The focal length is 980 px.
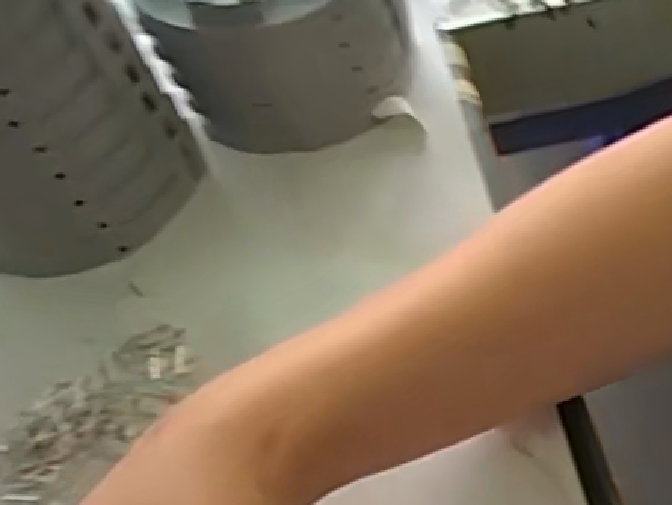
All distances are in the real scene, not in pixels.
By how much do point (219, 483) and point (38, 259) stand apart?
0.224m

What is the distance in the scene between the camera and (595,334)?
0.299 meters

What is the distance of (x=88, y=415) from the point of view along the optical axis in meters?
0.361

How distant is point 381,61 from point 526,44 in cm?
9.9

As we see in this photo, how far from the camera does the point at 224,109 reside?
446mm

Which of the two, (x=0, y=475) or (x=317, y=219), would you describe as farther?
(x=317, y=219)

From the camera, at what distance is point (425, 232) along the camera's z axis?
0.430 m

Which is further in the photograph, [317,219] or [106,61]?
[317,219]

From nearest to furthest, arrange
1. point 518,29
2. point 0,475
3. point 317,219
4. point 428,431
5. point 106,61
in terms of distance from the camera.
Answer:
point 428,431
point 0,475
point 106,61
point 317,219
point 518,29

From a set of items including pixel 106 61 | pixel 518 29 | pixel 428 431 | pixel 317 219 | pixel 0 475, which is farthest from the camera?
pixel 518 29

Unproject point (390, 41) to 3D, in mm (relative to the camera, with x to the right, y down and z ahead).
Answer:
(25, -95, 447)

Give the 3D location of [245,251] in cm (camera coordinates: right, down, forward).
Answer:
(-3.7, 0.0, 41.7)

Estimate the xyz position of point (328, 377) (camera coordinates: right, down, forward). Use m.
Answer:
(-0.002, 0.031, 0.243)

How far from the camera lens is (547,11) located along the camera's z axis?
48.7 cm

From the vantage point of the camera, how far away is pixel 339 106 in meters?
0.434

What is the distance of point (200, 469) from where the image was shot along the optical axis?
221mm

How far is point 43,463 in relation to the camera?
13.80 inches

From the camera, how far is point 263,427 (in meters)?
0.230

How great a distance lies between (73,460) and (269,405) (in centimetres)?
14.3

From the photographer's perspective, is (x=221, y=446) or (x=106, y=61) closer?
(x=221, y=446)

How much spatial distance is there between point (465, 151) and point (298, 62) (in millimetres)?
84

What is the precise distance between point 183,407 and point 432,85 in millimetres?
258
